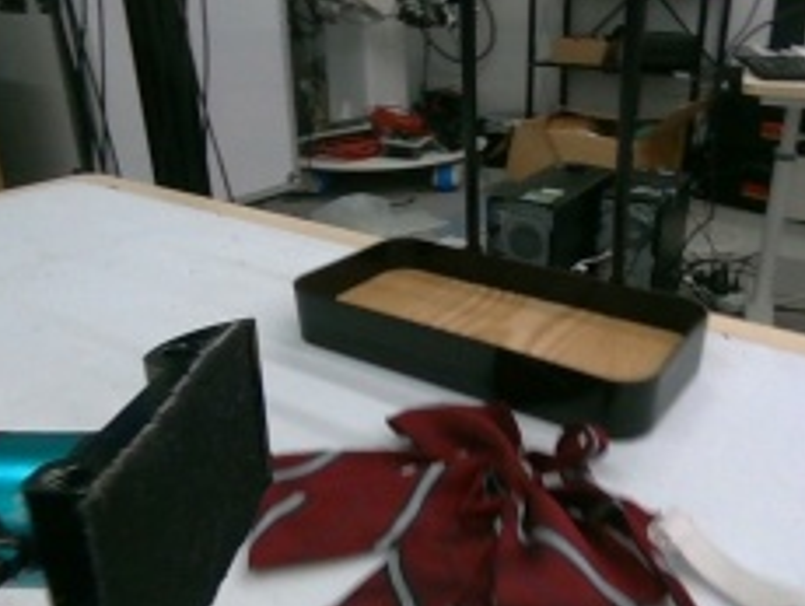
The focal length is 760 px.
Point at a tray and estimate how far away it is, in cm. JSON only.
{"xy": [512, 376], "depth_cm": 33.2}
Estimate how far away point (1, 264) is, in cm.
50.4
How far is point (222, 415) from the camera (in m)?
0.088
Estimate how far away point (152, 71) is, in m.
1.385
